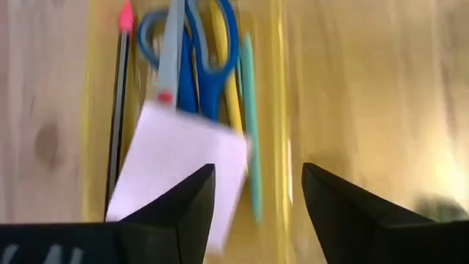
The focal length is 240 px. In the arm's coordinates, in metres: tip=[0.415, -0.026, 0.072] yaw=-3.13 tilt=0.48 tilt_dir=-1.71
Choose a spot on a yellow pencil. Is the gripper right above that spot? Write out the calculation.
Yellow pencil: at (231, 92)
Going straight down, the gripper lands at: (245, 166)
Offset right in the picture ≈ -0.011 m
Offset up in the picture ≈ 0.055 m
Picture right, in the arm's axes = (cos(yaw), sin(yaw)) = (cos(-3.13), sin(-3.13)) = (-1.000, -0.012)
Picture up, in the arm's axes = (-sin(yaw), cos(yaw)) = (0.012, -1.000)
Move = offset right × picture right + offset up × picture up = -0.011 × (-1.000, -0.012) + 0.055 × (0.012, -1.000) = (0.012, -0.055) m
New position = tip + move = (0.415, -0.026) + (0.012, -0.055) = (0.427, -0.081) m
Length of the move = √(0.012² + (-0.055)²) = 0.056 m
Lined up (within 0.02 m)? 0.056 ≥ 0.02, so no
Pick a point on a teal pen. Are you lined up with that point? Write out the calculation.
Teal pen: at (251, 125)
Going straight down, the gripper lands at: (245, 166)
Offset right in the picture ≈ 0.004 m
Offset up in the picture ≈ 0.031 m
Picture right, in the arm's axes = (cos(yaw), sin(yaw)) = (cos(-3.13), sin(-3.13)) = (-1.000, -0.012)
Picture up, in the arm's axes = (-sin(yaw), cos(yaw)) = (0.012, -1.000)
Move = offset right × picture right + offset up × picture up = 0.004 × (-1.000, -0.012) + 0.031 × (0.012, -1.000) = (-0.004, -0.031) m
New position = tip + move = (0.415, -0.026) + (-0.004, -0.031) = (0.411, -0.057) m
Length of the move = √((-0.004)² + (-0.031)²) = 0.031 m
Lined up (within 0.02 m)? 0.031 ≥ 0.02, so no
